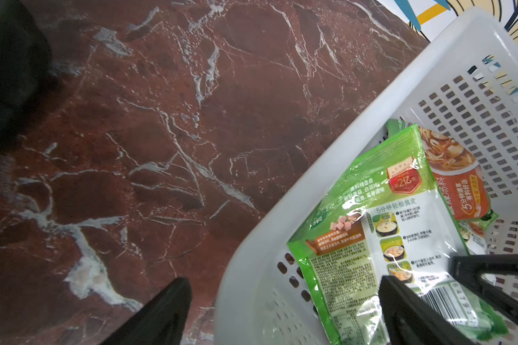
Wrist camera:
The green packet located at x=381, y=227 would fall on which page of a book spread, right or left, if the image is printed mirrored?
left
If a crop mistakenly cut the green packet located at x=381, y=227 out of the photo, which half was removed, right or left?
right
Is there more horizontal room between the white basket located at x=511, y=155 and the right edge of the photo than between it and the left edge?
no
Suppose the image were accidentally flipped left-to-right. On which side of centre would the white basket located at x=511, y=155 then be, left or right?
left
